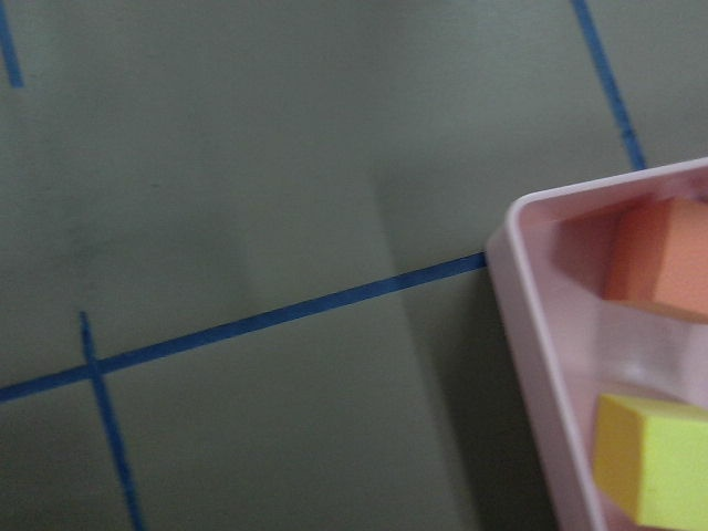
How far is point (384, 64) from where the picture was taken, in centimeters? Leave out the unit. 35.5
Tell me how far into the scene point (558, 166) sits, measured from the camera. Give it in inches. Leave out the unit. 13.8
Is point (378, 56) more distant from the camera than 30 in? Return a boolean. false
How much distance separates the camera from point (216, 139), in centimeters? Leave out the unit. 35.4
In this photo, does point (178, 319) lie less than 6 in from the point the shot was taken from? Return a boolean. false
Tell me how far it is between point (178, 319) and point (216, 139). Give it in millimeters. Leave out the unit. 125
